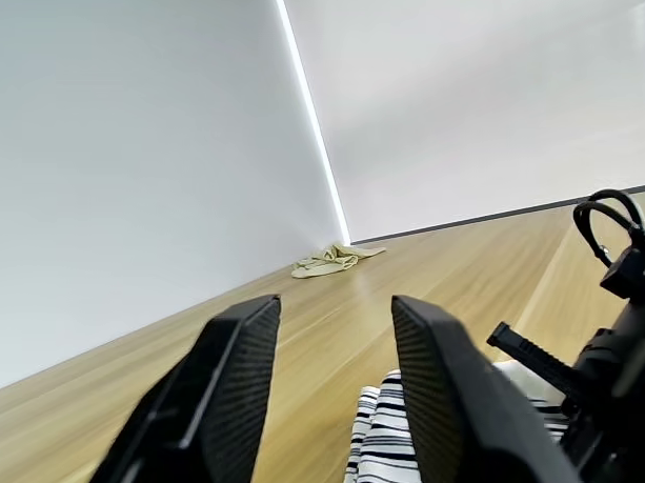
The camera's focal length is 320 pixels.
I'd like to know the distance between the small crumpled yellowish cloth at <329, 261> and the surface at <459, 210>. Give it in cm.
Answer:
Roughly 39.1 centimetres
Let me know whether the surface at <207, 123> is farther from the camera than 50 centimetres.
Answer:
Yes
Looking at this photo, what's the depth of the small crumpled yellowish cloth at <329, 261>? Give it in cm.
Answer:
Roughly 78.5 centimetres
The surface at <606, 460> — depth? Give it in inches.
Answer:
Roughly 4.2 inches
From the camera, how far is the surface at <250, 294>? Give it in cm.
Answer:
Roughly 73.4 centimetres
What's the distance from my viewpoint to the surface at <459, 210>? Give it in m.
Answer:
Roughly 0.874 metres
